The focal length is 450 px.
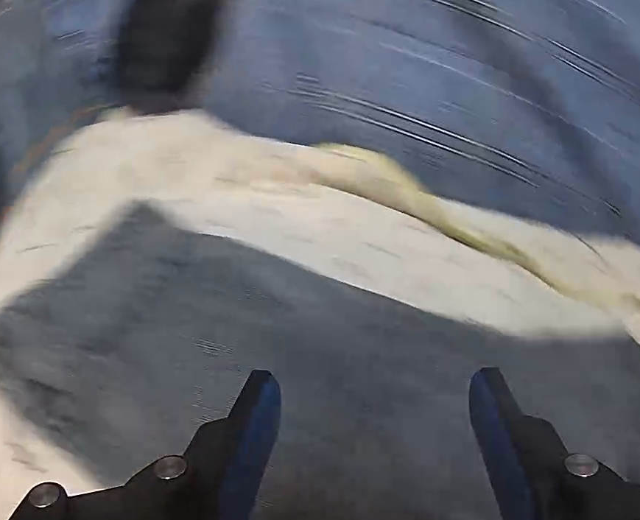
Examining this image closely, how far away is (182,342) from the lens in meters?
0.25

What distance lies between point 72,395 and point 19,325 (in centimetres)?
6.5

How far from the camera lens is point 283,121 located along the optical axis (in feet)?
1.49

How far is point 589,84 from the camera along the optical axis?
0.41 meters

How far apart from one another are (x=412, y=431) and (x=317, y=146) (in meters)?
0.32

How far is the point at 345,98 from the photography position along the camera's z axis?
0.45 meters

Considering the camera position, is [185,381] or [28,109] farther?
[28,109]

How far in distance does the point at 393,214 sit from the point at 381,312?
180 millimetres

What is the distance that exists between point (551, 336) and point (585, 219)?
0.26 meters

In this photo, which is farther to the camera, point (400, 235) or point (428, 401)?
point (400, 235)

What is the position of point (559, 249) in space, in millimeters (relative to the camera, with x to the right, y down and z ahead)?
(258, -12, 448)

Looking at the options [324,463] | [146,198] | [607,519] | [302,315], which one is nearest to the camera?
[607,519]

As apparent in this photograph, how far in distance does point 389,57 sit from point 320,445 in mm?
379

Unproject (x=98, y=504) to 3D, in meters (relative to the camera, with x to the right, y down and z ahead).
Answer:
(-0.042, 0.045, 0.068)

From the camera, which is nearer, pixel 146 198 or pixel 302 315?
pixel 302 315

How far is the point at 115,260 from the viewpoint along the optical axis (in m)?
0.28

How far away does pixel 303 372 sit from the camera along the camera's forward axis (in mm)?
241

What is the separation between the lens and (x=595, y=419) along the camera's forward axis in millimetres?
209

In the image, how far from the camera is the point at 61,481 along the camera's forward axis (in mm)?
186

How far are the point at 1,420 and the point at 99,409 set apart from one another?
6.8cm

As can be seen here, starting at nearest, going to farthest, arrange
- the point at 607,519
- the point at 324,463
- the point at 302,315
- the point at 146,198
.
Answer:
the point at 607,519 < the point at 324,463 < the point at 302,315 < the point at 146,198

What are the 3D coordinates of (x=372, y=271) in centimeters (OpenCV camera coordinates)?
(4.2, 0.9, 36.4)

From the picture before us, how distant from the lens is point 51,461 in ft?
0.63
